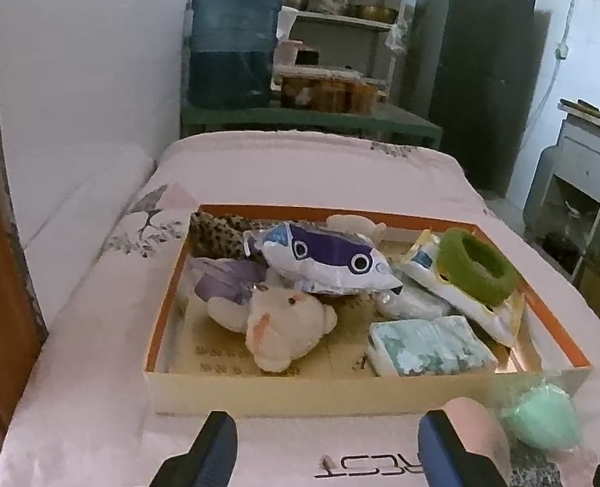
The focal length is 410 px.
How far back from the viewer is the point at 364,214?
1.341 feet

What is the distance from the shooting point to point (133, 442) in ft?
0.625

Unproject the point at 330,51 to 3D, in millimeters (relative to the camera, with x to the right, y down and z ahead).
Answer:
(161, -1174, 2254)

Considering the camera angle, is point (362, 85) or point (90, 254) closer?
point (90, 254)

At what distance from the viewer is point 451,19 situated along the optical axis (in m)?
1.863

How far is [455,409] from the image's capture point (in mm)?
194

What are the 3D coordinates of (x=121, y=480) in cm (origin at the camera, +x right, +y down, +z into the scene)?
(-9.6, 11.7, 16.8)

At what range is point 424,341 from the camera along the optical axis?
237 millimetres

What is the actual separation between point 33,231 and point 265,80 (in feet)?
3.430

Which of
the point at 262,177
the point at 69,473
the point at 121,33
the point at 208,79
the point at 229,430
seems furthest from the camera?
the point at 208,79

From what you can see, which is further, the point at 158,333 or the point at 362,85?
the point at 362,85

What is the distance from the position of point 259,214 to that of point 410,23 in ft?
7.320

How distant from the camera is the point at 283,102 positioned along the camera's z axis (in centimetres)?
121.6

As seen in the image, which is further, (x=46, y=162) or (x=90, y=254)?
(x=90, y=254)

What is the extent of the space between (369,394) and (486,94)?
7.830 feet

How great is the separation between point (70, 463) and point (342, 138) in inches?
26.78

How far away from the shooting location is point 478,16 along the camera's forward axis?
1.861 m

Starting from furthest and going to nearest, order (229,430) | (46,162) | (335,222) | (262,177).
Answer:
(262,177), (335,222), (46,162), (229,430)

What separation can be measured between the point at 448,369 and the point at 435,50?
7.279 feet

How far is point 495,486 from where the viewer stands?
2.75 inches

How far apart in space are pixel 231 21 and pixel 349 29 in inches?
55.85

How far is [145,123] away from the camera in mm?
641

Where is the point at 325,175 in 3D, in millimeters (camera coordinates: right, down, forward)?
(37, -104, 606)
